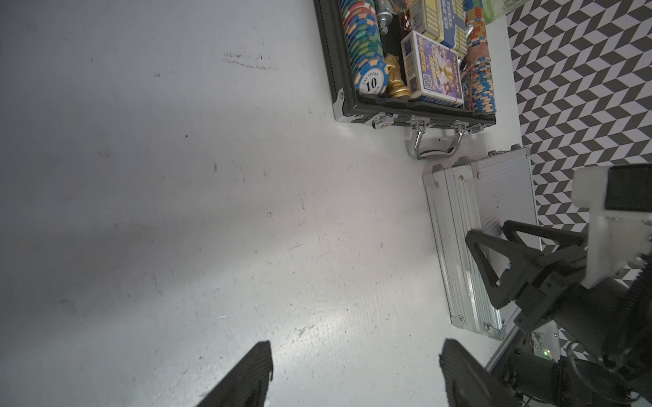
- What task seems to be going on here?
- Packing or unpacking a game case
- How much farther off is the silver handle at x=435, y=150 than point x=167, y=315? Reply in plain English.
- From the camera, the silver handle at x=435, y=150 is more distant than point x=167, y=315 by 176 millimeters.
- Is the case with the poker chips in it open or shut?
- The case with the poker chips is open.
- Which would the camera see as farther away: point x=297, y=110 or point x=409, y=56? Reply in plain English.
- Of the two, point x=297, y=110 and point x=409, y=56, the farther is point x=409, y=56.
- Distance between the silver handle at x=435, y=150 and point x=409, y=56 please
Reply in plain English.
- The silver handle at x=435, y=150 and point x=409, y=56 sit about 117 millimeters from each other.
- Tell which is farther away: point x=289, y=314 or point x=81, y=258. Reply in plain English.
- In terms of distance to the camera, between point x=289, y=314 and point x=81, y=258 the larger belongs to point x=289, y=314.
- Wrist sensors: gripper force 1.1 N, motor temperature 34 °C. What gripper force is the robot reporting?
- 1.1 N
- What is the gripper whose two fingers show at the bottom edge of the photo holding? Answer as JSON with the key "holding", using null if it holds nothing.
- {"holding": null}
